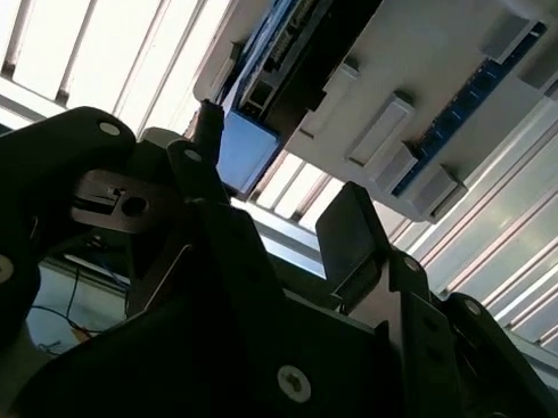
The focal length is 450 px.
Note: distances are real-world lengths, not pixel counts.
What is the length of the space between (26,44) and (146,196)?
259 mm

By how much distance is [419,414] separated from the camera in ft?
0.24

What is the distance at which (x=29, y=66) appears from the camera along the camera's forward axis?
0.975ft

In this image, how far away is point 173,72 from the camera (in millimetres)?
303

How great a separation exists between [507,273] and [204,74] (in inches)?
12.03

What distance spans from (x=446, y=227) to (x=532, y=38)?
15.8cm

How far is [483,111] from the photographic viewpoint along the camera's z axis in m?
0.32

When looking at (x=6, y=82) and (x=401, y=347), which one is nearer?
(x=401, y=347)

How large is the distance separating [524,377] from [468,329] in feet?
0.05

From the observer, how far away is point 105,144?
0.10 m

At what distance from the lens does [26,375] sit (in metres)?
0.06

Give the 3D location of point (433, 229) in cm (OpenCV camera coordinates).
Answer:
(12.4, 1.6, 37.6)

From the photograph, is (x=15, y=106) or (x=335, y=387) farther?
(x=15, y=106)

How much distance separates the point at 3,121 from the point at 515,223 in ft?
1.33

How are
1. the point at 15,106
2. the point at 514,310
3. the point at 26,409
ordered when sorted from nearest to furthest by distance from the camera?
the point at 26,409 → the point at 15,106 → the point at 514,310

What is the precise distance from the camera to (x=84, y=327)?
1.39 metres

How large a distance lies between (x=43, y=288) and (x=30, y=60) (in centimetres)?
118.8

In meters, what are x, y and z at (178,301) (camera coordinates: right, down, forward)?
(-0.018, 0.016, 0.080)

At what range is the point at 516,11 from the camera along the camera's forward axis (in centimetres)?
15.8

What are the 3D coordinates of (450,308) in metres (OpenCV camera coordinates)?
(0.045, 0.026, 0.123)

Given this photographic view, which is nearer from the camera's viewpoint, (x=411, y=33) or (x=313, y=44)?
(x=313, y=44)

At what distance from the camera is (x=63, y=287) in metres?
1.30

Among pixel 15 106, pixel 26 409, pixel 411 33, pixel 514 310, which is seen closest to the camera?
pixel 26 409
